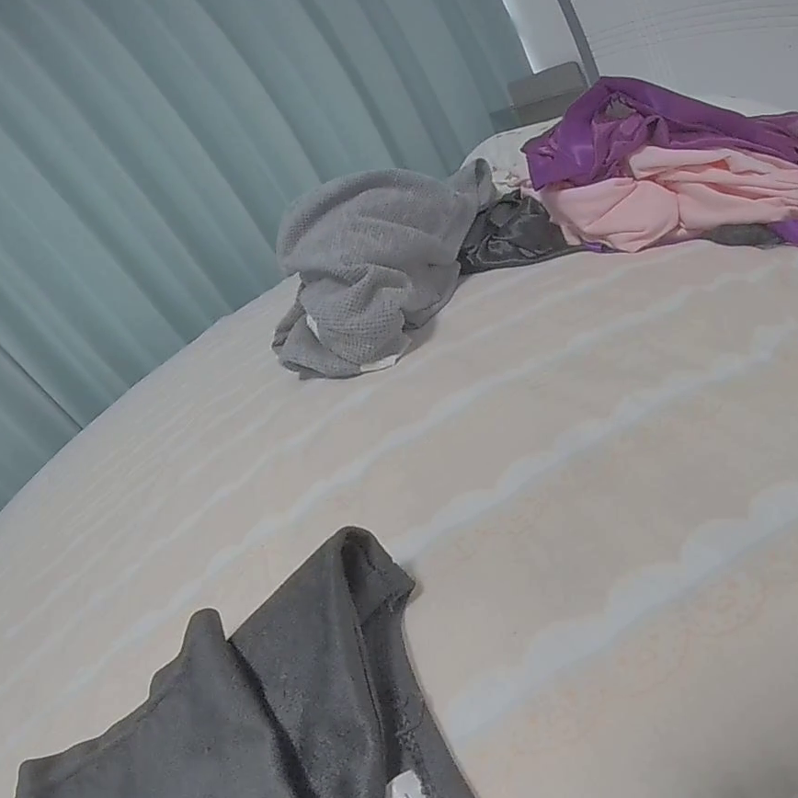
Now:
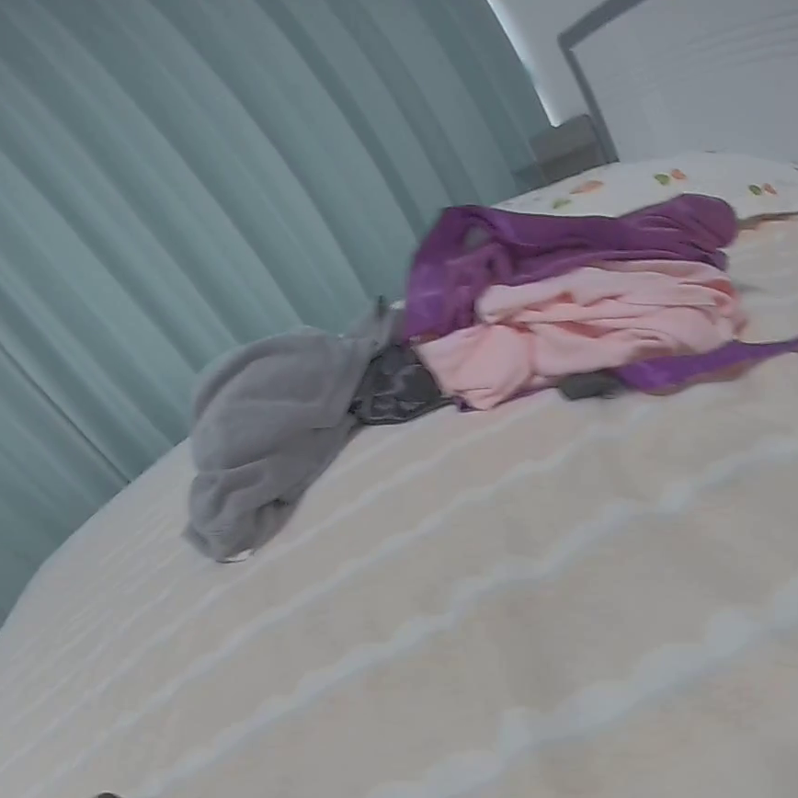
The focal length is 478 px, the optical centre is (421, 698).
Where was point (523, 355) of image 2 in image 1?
[671, 208]
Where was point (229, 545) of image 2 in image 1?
[374, 346]
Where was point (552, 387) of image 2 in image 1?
[700, 237]
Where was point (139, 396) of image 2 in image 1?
[95, 335]
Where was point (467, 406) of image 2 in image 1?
[609, 249]
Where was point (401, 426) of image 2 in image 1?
[528, 266]
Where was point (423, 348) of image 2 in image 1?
[562, 194]
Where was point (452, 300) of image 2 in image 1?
[601, 155]
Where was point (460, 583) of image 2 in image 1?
[748, 335]
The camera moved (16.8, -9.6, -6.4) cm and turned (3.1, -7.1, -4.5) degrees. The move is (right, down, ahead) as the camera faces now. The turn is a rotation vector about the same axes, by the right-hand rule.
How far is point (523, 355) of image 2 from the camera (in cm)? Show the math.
Match in image 1: (671, 208)
Lens distortion: too large to triangulate
Estimated depth ≈ 28.0 cm
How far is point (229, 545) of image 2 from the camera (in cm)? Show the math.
Match in image 1: (374, 346)
Lens distortion: too large to triangulate
Estimated depth ≈ 34.3 cm
